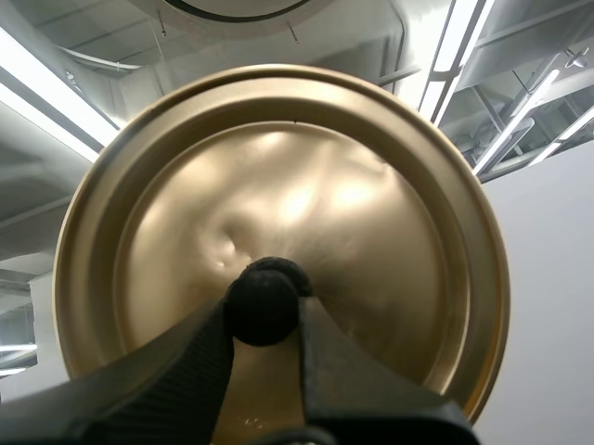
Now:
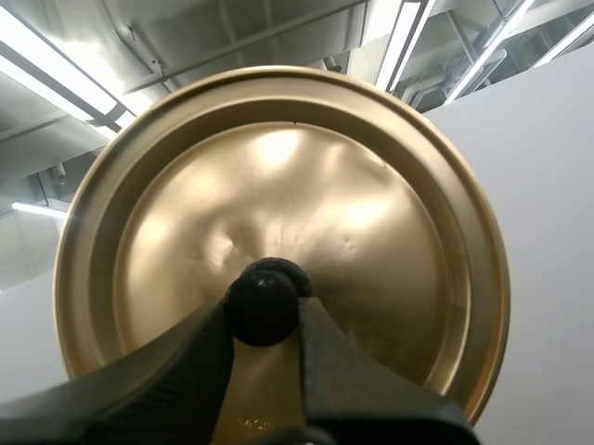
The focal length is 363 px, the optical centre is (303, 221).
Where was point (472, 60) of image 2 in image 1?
[500, 129]
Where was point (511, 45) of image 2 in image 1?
[539, 114]
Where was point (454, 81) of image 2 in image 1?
[482, 148]
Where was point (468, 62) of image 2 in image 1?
[495, 131]
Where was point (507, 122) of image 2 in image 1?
[533, 205]
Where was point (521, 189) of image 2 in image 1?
[552, 269]
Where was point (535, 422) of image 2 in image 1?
out of view
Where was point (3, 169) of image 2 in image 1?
[58, 230]
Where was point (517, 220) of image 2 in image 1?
[551, 300]
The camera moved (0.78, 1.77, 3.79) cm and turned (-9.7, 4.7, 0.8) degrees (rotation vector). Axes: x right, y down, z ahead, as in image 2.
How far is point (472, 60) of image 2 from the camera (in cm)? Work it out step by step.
Same point in image 1: (500, 129)
Lens distortion: small
With the camera's turn undone = (500, 129) rotated by (9.7, -4.7, -0.8) degrees = (471, 63)
Disparity in y = 63 − 60 = 3 px, too small to triangulate
Depth ≈ 367.9 cm
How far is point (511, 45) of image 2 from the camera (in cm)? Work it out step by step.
Same point in image 1: (539, 114)
Lens distortion: small
With the camera's turn undone = (539, 114) rotated by (9.7, -4.7, -0.8) degrees = (511, 47)
Disparity in y = 47 − 45 = 2 px, too small to triangulate
Depth ≈ 435.4 cm
